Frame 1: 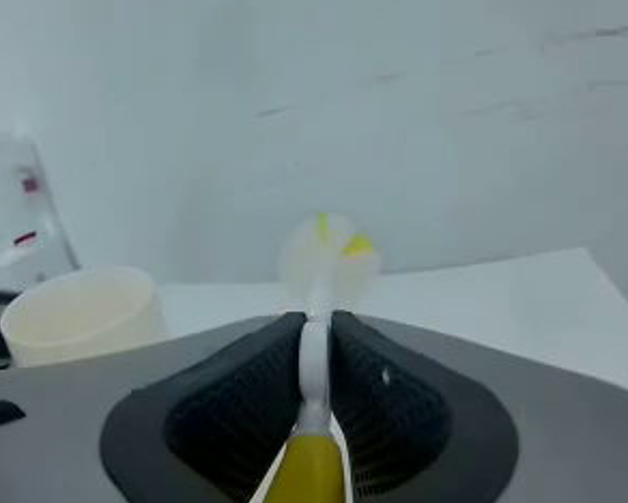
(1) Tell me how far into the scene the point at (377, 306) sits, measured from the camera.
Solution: 0.491 meters.
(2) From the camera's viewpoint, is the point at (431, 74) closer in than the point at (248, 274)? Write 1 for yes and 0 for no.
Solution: 1
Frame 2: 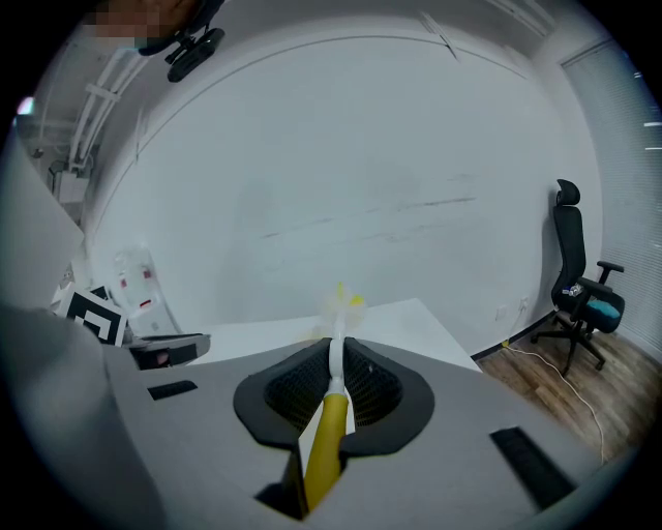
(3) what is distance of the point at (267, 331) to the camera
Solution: 0.470 meters.
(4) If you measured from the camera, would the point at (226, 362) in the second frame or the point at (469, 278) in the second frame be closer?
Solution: The point at (226, 362) in the second frame.
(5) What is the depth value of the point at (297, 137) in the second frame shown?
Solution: 0.569 meters.
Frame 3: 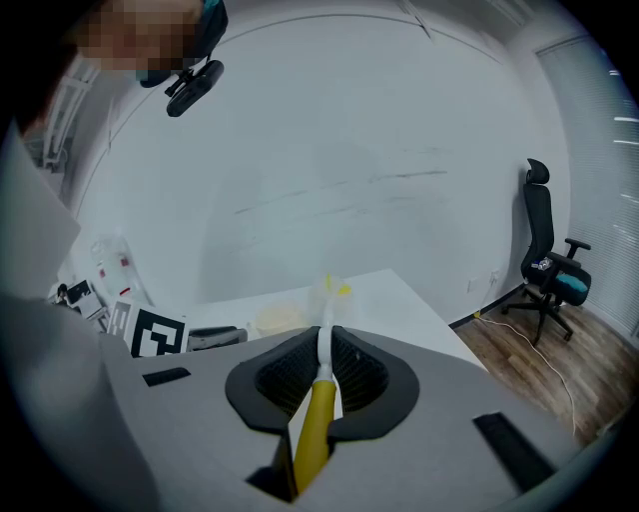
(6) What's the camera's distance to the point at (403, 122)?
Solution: 0.498 meters.
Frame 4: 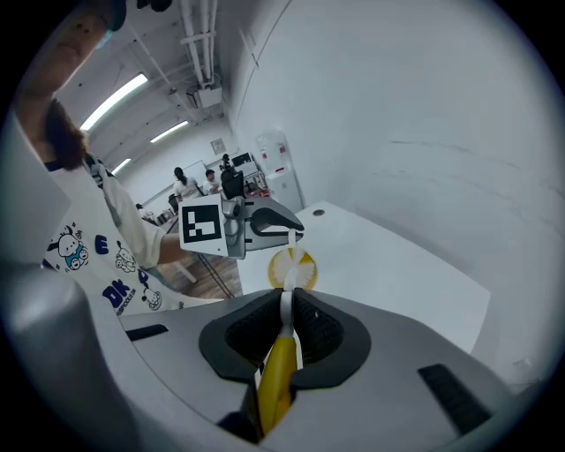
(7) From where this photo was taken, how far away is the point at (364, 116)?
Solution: 0.490 meters.
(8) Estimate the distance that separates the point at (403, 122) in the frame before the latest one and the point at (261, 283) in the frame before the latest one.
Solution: 1.020 meters.
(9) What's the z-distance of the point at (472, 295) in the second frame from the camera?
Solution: 0.692 meters.
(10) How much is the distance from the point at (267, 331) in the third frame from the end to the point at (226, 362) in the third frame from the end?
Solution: 0.168 meters.
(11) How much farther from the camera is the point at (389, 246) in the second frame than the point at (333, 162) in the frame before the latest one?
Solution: 0.102 meters.
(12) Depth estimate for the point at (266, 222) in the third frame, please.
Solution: 0.631 meters.
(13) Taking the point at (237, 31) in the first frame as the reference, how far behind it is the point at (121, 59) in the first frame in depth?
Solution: 0.131 meters.
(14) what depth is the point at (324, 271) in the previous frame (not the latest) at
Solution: 0.709 meters.
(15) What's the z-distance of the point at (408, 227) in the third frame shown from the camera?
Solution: 0.651 meters.
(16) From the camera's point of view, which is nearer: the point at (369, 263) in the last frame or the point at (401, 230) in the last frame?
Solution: The point at (369, 263) in the last frame.
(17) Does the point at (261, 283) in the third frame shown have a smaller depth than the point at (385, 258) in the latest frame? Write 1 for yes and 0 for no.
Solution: 0
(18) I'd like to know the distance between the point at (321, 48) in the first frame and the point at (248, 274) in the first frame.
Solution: 0.633 meters.
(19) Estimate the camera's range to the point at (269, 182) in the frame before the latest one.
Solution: 0.579 meters.
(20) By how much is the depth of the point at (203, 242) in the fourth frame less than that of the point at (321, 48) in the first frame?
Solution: 0.413 meters.
